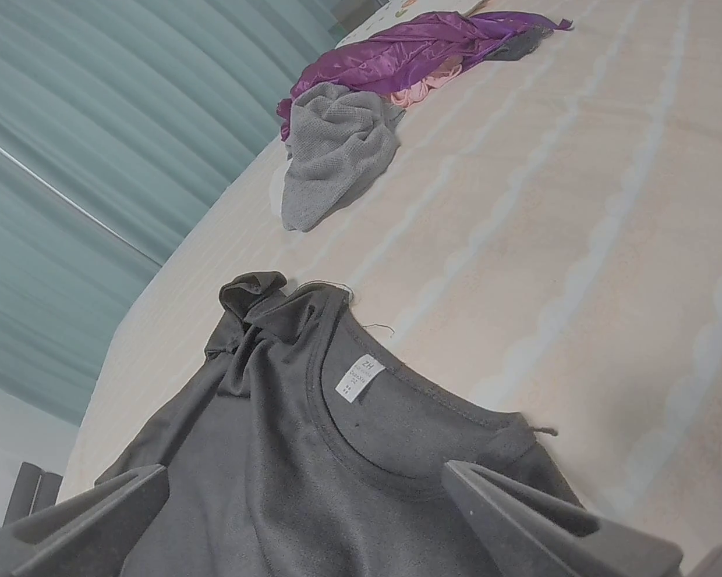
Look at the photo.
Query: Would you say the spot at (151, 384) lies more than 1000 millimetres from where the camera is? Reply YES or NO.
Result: NO
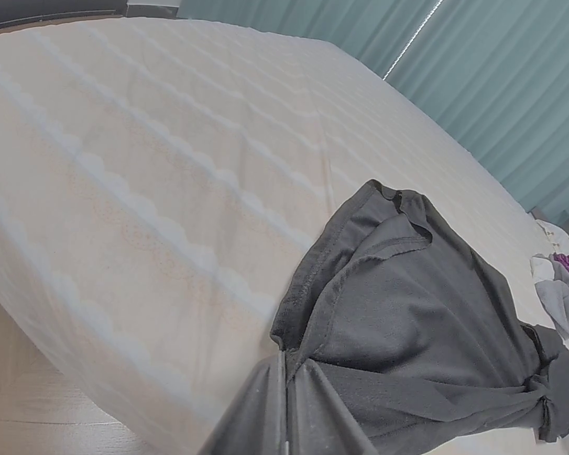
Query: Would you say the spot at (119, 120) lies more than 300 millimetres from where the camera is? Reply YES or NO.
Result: NO
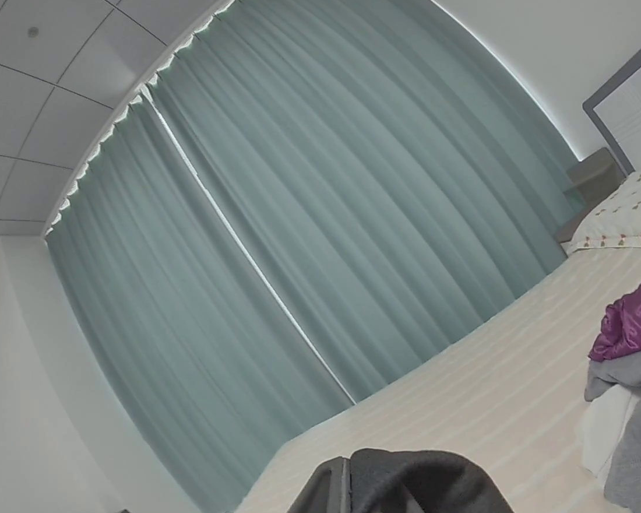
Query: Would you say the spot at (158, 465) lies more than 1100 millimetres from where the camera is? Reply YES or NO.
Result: YES
